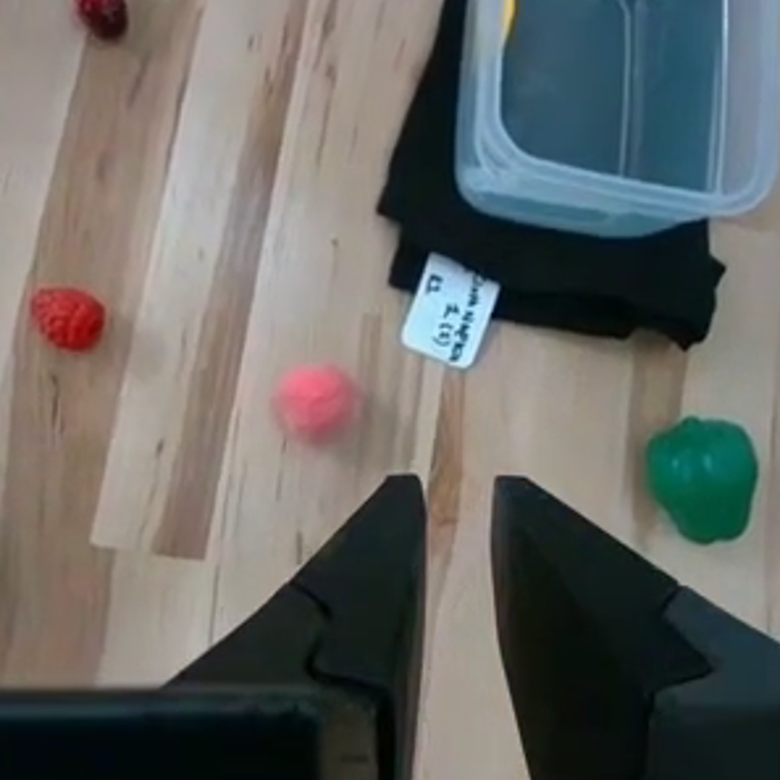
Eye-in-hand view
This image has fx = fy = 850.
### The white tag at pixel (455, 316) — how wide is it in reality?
about 3.4 centimetres

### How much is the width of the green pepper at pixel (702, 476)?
about 4.7 centimetres

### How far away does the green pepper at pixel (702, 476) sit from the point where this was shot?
about 36.6 centimetres

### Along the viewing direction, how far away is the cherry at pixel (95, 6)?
about 34.5 centimetres

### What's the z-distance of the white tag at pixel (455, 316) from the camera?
about 38.1 centimetres

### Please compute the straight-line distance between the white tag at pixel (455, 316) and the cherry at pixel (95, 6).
about 19.7 centimetres

